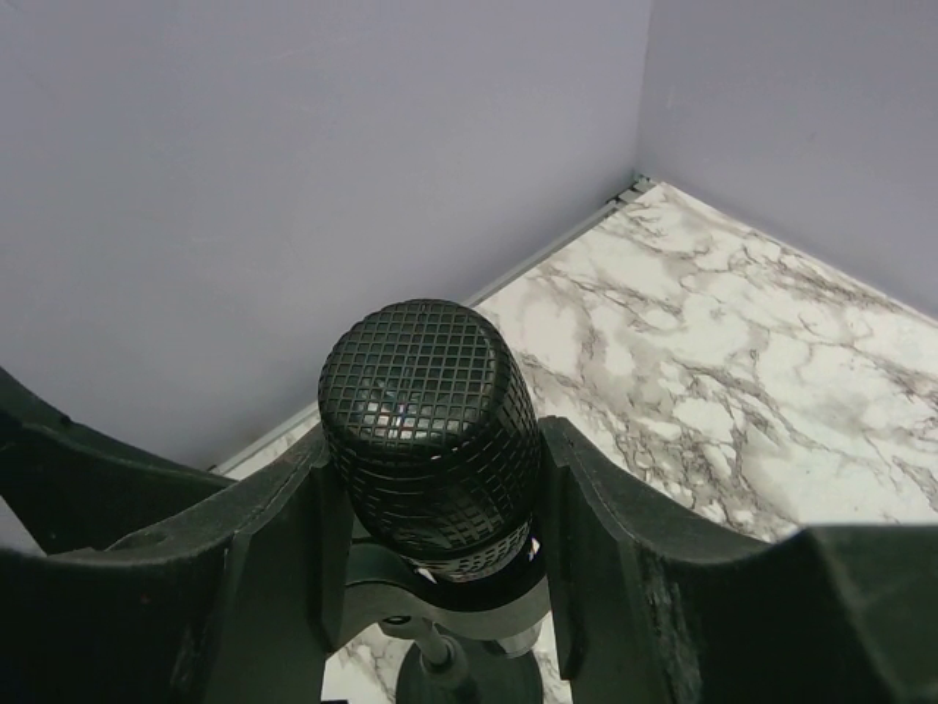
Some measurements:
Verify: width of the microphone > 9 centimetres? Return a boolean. False
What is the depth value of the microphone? 9.6 centimetres
